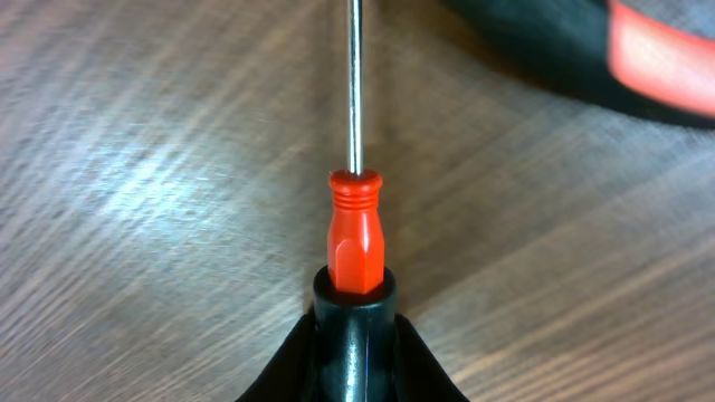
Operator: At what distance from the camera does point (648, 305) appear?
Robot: 89 mm
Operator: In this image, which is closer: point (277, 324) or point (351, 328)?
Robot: point (351, 328)
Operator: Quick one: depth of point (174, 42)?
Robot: 68 mm
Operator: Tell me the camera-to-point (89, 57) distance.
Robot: 70 mm
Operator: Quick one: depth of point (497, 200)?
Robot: 79 mm
